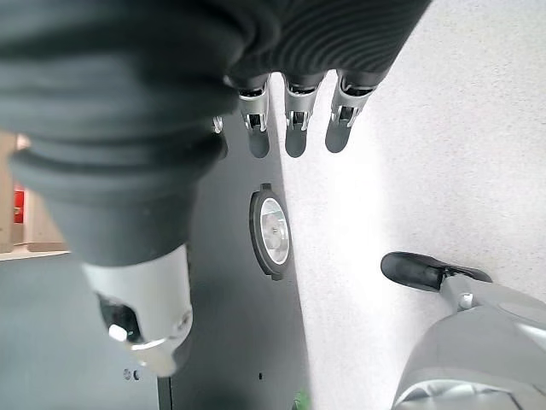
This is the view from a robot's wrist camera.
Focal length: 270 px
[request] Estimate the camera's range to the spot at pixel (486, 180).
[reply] Depth: 50.8 cm.
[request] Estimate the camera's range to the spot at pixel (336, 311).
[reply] Depth: 59.4 cm.
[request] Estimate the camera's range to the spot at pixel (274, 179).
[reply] Depth: 62.6 cm.
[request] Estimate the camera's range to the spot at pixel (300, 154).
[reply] Depth: 19.8 cm.
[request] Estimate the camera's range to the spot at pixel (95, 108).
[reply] Depth: 4.6 cm.
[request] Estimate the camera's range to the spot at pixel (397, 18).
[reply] Depth: 7.0 cm.
